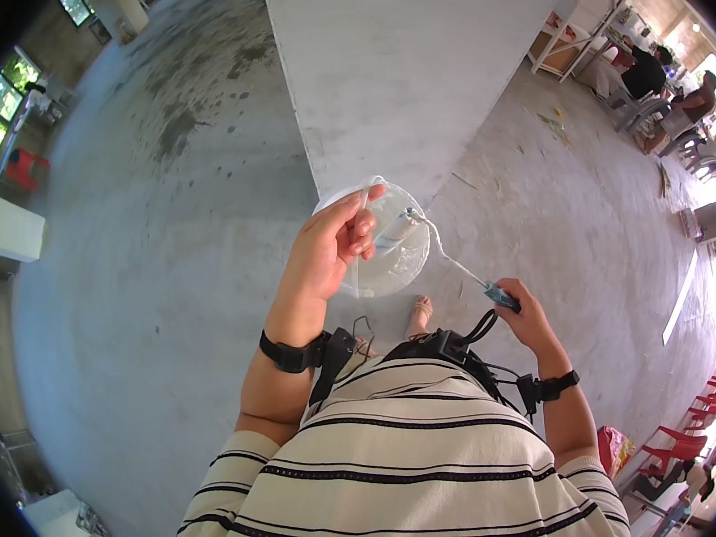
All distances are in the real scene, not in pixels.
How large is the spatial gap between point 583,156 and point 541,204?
0.89m

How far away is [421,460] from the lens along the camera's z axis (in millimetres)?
177

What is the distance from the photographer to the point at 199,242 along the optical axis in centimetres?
147.4

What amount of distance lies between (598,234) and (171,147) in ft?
10.55

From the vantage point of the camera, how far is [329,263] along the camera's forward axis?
265mm

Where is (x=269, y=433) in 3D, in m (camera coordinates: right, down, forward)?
(-0.109, 0.199, 0.280)

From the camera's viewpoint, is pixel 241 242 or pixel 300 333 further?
pixel 241 242

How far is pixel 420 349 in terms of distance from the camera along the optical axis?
1.508ft

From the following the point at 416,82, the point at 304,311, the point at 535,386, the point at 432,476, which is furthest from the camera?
the point at 416,82

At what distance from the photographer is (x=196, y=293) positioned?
1.46 m

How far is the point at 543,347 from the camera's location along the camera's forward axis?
0.35 m

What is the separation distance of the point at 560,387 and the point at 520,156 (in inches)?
69.82

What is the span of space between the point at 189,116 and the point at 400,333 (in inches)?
85.15

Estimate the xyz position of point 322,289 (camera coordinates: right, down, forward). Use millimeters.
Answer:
(-36, 22, 283)

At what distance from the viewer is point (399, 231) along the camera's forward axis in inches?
14.58

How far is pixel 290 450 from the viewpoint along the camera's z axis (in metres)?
0.20

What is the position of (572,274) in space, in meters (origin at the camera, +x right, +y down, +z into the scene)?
(1.423, 0.034, 1.423)

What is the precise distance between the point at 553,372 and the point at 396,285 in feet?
0.96

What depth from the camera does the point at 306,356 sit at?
0.962 feet

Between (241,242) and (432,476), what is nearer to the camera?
(432,476)

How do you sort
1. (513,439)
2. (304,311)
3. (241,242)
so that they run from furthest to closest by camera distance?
(241,242) → (304,311) → (513,439)

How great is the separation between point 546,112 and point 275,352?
257.9 centimetres
